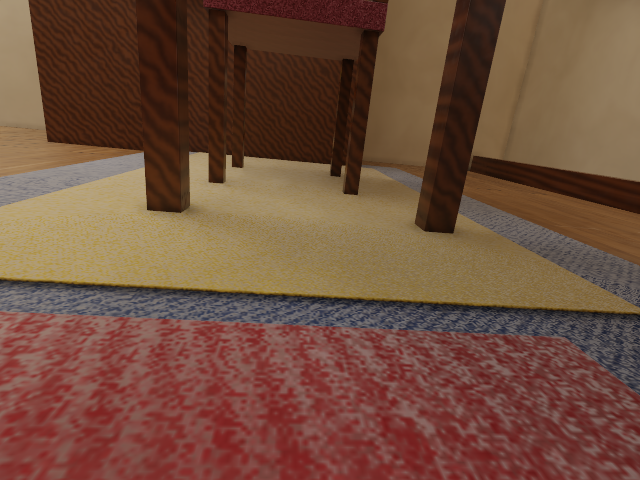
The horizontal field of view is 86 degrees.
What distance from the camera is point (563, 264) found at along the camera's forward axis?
0.583 meters

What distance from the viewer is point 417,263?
0.495m

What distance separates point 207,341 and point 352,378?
0.399 feet

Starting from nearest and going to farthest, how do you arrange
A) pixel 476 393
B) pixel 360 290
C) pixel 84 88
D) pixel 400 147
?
pixel 476 393, pixel 360 290, pixel 84 88, pixel 400 147

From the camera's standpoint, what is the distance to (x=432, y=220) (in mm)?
667

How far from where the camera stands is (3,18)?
7.105ft

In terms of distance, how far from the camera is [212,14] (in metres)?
0.828

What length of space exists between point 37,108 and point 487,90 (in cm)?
314.9

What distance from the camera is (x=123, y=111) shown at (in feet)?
5.586

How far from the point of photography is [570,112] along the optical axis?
6.757ft

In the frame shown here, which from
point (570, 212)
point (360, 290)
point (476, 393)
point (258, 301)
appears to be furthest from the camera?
point (570, 212)

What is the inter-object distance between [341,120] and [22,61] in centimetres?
234.6

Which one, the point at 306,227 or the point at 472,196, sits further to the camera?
the point at 472,196

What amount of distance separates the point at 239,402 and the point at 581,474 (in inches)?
8.20

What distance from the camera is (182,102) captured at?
1.938 ft

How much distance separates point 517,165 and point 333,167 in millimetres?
1399

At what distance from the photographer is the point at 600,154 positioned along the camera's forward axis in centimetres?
184.0

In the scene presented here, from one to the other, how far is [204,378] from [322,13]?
0.882 metres

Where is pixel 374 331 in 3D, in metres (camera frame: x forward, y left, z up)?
(0.324, -0.051, -0.086)

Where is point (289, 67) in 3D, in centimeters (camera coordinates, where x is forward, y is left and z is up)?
(169.6, 15.0, 84.9)

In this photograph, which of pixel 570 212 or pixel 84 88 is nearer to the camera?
pixel 570 212

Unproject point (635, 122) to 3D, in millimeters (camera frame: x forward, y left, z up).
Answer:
(1664, -1523, 567)
